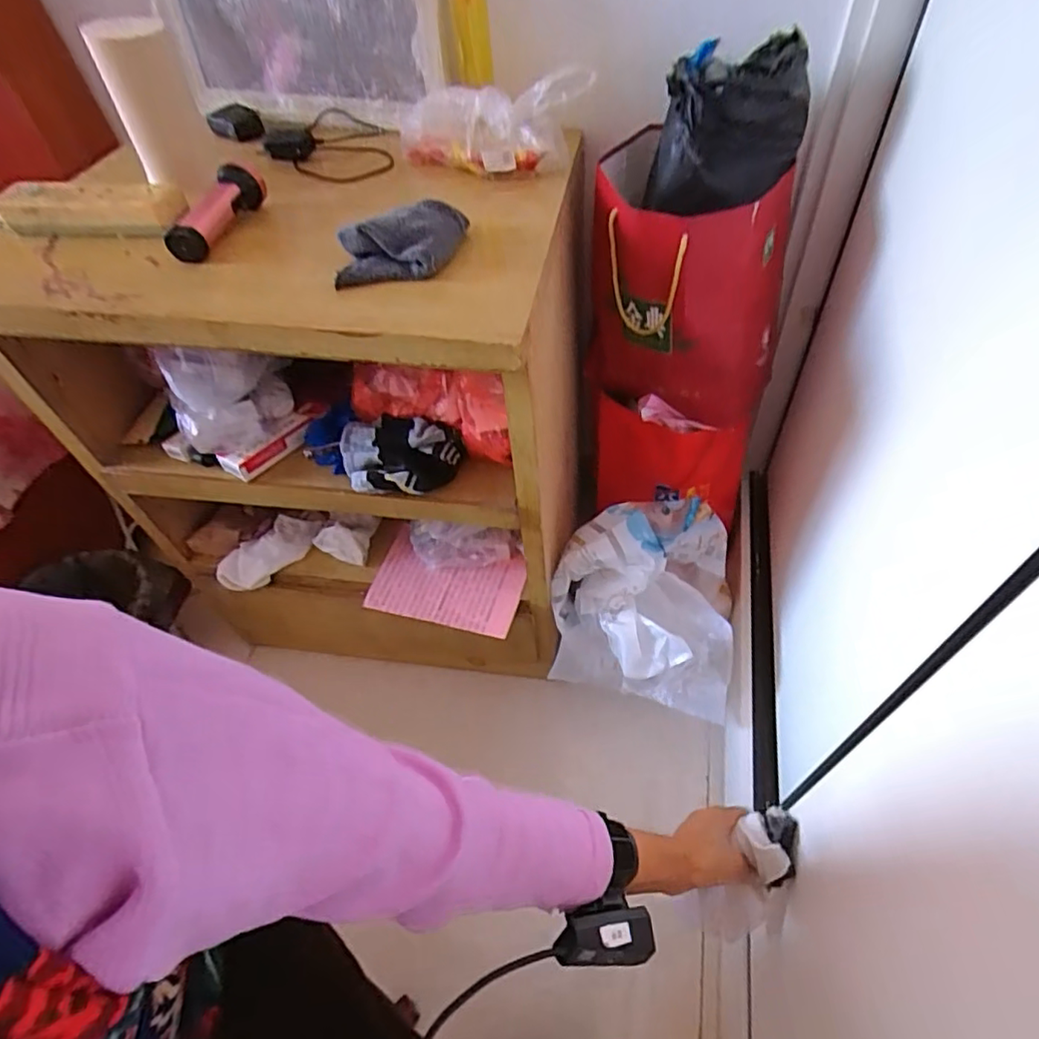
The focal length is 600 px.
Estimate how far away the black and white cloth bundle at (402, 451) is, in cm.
68.0
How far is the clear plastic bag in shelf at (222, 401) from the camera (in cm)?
66.6
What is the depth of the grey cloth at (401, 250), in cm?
54.7
